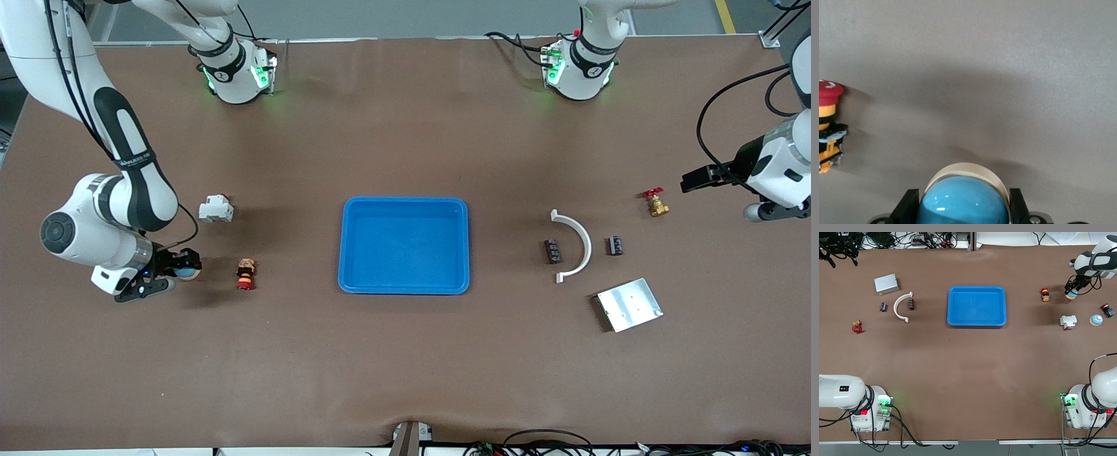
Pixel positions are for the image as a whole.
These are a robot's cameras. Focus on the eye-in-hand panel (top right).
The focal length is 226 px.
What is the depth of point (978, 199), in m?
0.130
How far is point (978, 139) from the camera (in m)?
0.189
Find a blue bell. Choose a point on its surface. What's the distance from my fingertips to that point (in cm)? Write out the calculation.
Where the fingertips would meet: at (963, 197), depth ≈ 16.4 cm
Blue bell: at (963, 211), depth ≈ 12.6 cm
Forward = object depth − fingertip depth = 12.6 − 16.4 = -3.8 cm
Right of the fingertips ≈ 0.3 cm
Down from the fingertips ≈ -0.7 cm
Total distance = √(forward² + right² + down²) = √((-3.8)² + 0.3² + (-0.7)²) = 3.9 cm
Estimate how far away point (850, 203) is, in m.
0.214
